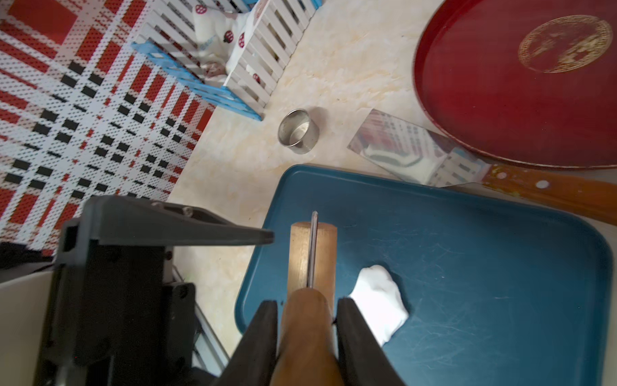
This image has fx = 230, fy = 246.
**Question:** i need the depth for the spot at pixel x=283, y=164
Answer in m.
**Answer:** 0.437 m

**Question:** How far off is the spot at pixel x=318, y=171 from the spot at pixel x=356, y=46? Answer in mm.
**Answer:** 240 mm

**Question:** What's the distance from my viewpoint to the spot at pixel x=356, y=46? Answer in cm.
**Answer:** 42.6 cm

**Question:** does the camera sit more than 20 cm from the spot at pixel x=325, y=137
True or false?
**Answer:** True

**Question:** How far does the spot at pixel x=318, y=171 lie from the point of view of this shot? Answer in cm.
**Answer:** 38.0 cm

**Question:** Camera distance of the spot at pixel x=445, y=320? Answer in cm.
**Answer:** 23.9 cm

